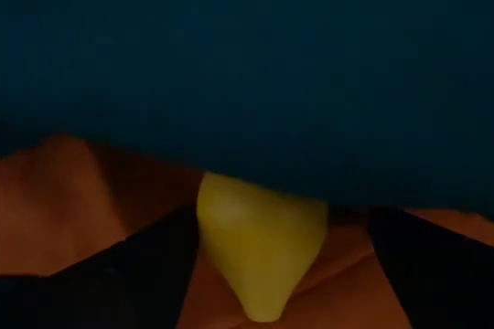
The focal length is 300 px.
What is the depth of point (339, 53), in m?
0.052
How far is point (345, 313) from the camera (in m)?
0.101
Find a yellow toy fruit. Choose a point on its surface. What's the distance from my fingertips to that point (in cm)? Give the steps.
Where the fingertips would meet: at (286, 218), depth ≈ 11.0 cm
Yellow toy fruit: at (263, 225), depth ≈ 7.9 cm
Ahead = object depth − fingertip depth = 7.9 − 11.0 = -3.1 cm
Right of the fingertips ≈ -0.9 cm
Down from the fingertips ≈ -0.3 cm
Straight-line distance = √(ahead² + right² + down²) = √((-3.1)² + (-0.9)² + (-0.3)²) = 3.2 cm
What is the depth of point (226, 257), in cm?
8.3
